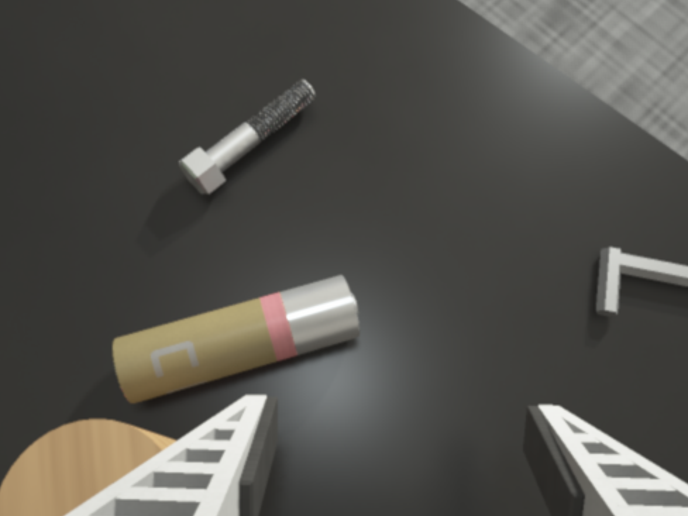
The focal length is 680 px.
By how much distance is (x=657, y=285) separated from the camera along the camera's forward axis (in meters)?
0.208

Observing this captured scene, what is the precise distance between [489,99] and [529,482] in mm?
122

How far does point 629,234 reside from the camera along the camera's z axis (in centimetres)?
21.3

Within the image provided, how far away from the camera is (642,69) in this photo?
23.4cm

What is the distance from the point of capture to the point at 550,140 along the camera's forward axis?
223 mm

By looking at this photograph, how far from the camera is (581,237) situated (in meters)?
0.212

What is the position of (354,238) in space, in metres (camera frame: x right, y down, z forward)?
(0.003, -0.006, 0.210)

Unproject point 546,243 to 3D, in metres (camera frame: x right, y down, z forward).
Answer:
(0.063, -0.005, 0.211)

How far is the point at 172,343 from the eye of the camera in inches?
7.05

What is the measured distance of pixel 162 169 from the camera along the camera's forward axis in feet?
0.706

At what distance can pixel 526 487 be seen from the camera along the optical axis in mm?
187

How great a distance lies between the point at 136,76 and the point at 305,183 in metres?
0.068

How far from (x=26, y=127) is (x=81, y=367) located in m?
0.081

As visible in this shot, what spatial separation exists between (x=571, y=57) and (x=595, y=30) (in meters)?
0.015

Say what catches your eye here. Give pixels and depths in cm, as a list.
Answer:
- battery (234,339): 18.0 cm
- bolt (244,138): 20.9 cm
- hex key (667,274): 20.3 cm
